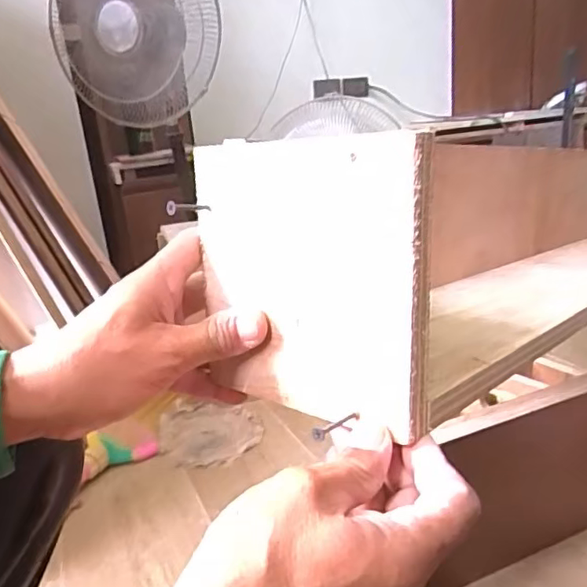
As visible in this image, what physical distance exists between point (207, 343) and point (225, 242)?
0.07 meters

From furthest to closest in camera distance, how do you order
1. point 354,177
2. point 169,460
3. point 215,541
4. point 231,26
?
point 231,26
point 169,460
point 354,177
point 215,541

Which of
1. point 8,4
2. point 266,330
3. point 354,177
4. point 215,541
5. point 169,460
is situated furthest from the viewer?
point 8,4

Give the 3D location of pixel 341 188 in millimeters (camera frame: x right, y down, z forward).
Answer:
(23, -51, 291)

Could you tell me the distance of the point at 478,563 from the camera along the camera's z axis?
0.67 m

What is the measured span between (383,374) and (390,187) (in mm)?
92

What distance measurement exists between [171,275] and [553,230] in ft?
1.90

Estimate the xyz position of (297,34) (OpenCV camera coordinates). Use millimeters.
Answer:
(12, -926, 2129)

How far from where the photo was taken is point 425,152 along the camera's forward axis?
0.26 metres

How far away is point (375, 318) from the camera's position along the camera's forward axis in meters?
0.29

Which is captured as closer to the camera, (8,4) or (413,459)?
(413,459)

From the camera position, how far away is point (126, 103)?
1.34 metres

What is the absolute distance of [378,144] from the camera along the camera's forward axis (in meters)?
0.27

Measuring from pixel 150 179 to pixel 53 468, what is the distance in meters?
1.40

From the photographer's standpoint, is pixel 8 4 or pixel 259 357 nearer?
pixel 259 357

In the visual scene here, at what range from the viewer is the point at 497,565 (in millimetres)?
676

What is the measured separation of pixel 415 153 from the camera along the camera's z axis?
0.26 metres

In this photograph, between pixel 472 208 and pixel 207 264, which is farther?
pixel 472 208

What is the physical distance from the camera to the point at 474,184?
1.882 feet

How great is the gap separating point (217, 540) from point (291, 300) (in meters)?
0.14

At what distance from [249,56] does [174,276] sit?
2120mm

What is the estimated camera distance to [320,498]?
0.25 m

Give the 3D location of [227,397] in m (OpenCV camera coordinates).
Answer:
(-0.044, 0.069, 0.381)
